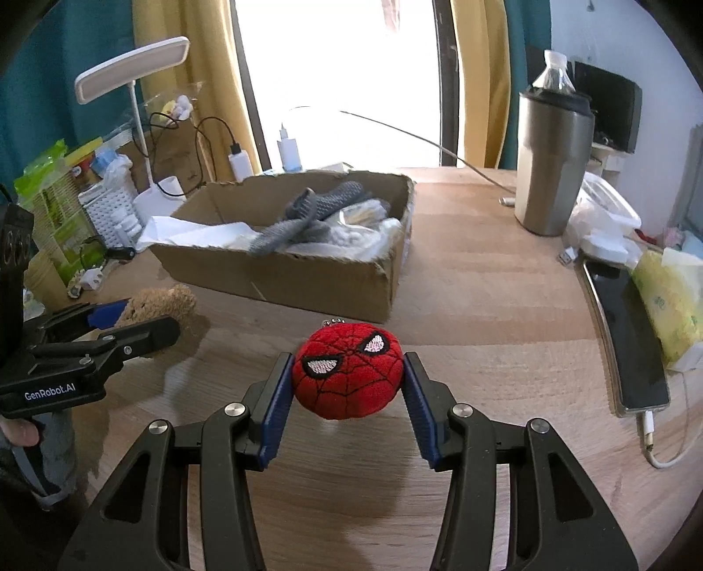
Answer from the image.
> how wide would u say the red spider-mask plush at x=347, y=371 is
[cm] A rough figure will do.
5
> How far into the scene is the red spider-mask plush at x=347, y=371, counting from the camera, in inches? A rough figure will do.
4
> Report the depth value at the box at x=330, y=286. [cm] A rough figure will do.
18
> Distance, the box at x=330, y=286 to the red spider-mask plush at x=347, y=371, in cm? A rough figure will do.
9
